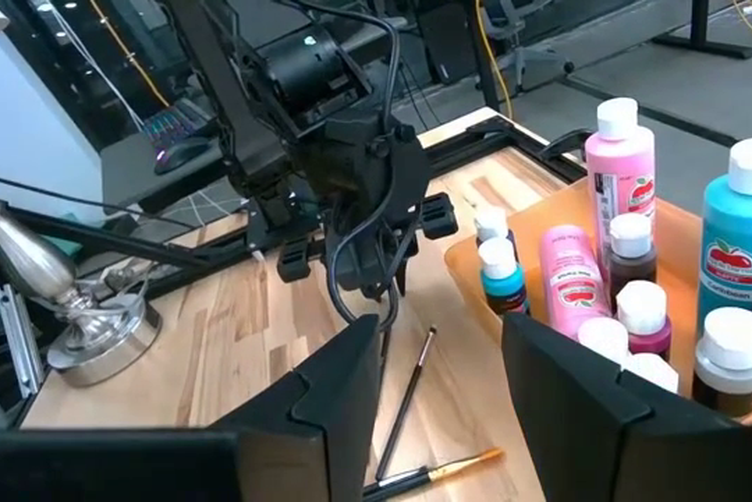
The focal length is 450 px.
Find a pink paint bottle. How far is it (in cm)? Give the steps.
Pixel: (571, 276)
Edges: (545, 286), (600, 275)
Size in pixels = √((600 - 545)² + (286 - 275)²) = 56 px
True size ≈ 4.5 cm
Depth = focal length · true size / size in pixels = 450 · 4.5 / 56 = 36.2 cm
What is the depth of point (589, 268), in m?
0.380
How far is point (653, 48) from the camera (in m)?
2.871
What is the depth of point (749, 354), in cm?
23.3
